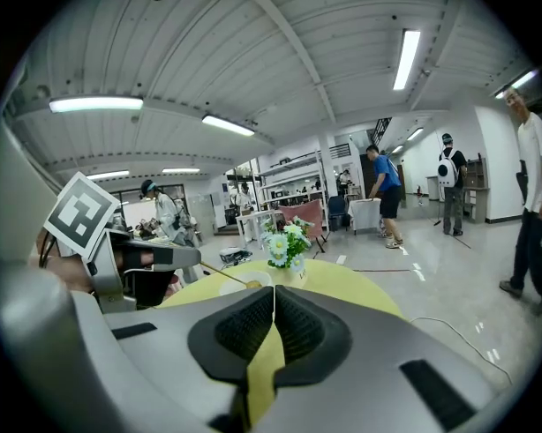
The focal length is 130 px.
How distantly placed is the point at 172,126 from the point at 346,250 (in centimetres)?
425.6

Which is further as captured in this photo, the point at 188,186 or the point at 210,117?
the point at 188,186

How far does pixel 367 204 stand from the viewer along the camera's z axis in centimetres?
231.4

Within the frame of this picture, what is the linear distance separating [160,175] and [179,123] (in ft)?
10.616

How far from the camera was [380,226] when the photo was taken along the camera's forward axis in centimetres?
224.7

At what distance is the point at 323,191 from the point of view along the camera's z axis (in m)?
3.068

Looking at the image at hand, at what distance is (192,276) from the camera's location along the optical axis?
1950 mm

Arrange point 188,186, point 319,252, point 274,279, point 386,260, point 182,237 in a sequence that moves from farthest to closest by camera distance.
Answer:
1. point 188,186
2. point 319,252
3. point 182,237
4. point 386,260
5. point 274,279

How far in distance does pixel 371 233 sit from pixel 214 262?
136.74 inches

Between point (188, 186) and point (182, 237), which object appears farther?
point (188, 186)

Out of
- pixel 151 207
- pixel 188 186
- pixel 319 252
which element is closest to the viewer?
pixel 319 252

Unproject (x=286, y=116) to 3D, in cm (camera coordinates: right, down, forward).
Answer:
(37.9, -251.5, 292.4)

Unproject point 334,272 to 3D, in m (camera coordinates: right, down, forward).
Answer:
(0.212, 0.184, 0.398)

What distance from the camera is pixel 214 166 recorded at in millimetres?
4832

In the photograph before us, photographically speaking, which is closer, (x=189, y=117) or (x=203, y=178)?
(x=189, y=117)

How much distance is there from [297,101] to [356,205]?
255.0 cm

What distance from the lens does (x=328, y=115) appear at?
2937mm

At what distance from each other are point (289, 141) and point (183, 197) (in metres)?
4.628

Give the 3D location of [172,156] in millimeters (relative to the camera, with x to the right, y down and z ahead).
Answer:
(-2978, -1833, 3357)

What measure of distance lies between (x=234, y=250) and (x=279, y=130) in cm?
354.5

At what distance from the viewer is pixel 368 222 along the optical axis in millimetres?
2382

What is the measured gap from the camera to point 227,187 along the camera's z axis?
6.046 metres

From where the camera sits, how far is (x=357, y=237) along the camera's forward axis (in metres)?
2.428
